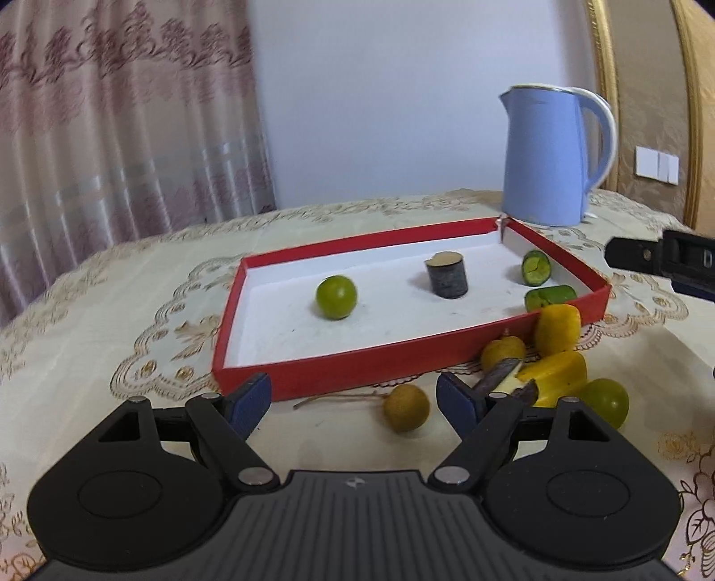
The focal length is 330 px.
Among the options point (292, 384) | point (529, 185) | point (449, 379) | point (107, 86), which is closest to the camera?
point (449, 379)

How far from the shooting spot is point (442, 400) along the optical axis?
124mm

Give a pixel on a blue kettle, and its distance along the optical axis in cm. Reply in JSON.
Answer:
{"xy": [547, 156], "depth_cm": 42.6}

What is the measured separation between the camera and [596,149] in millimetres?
738

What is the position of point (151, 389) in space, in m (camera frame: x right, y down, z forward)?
(-0.162, 0.073, 0.224)

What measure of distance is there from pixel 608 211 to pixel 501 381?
612mm

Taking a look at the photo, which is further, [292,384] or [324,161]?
[324,161]

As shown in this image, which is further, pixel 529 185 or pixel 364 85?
pixel 364 85

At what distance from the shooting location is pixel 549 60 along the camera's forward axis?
735 mm

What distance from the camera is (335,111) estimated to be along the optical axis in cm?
114.1

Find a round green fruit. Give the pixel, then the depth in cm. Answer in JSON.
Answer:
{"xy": [336, 297], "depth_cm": 27.1}

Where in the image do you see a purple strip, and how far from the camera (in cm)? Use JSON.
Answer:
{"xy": [500, 377], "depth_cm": 16.3}

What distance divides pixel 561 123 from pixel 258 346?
52.1 centimetres

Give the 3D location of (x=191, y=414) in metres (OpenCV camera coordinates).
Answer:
(-0.046, 0.033, 0.081)

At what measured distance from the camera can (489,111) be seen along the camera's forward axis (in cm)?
101.3

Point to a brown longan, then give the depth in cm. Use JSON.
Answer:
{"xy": [406, 407], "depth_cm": 17.3}

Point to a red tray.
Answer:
(250, 286)

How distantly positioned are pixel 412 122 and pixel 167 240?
940 millimetres

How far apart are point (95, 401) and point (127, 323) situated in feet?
0.44

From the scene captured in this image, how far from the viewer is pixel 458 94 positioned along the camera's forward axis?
39.45 inches

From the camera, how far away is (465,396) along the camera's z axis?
0.345 feet

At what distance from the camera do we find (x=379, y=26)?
917mm
